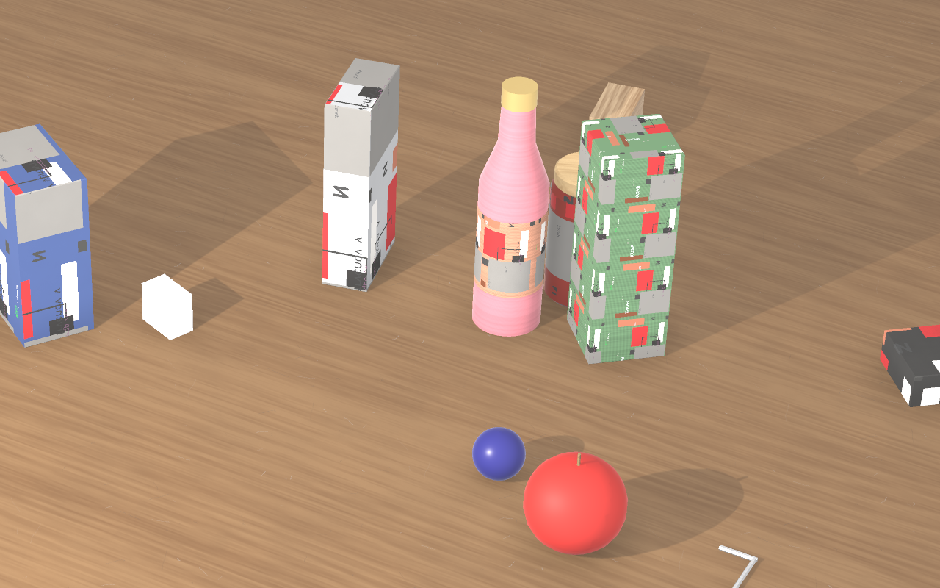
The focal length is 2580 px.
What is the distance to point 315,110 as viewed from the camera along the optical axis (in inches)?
100.37

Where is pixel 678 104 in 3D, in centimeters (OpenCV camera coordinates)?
(21.0, -19.1, 259.1)

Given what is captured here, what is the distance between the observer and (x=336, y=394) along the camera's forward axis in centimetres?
215.5

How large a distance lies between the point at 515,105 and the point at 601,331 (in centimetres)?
21.0

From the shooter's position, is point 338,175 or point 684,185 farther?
point 684,185

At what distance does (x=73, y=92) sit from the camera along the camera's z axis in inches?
100.73

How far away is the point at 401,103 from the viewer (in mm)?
2569

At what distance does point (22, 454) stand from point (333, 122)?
0.389 metres

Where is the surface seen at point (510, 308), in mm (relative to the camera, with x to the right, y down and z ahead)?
(34, 12, 2220)

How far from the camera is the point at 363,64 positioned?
2.251 meters

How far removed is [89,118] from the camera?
2518mm

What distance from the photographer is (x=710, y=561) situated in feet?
6.539

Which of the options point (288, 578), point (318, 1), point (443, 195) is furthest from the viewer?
point (318, 1)

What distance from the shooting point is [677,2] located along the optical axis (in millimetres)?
2777

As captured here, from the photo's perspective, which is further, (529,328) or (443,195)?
(443,195)

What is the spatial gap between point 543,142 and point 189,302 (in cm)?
46.6

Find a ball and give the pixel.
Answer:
(499, 453)

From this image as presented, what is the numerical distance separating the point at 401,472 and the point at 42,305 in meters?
0.350
